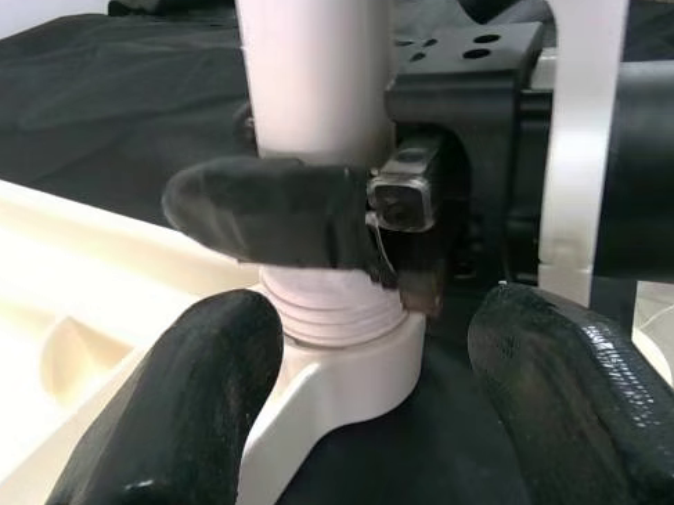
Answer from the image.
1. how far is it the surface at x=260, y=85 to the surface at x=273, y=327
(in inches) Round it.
2 in
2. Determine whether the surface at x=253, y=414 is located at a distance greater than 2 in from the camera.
yes
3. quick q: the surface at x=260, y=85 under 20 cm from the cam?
yes
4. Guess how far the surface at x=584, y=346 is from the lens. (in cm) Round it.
7 cm
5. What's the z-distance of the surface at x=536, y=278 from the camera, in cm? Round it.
12 cm
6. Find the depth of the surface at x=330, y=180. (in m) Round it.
0.11 m
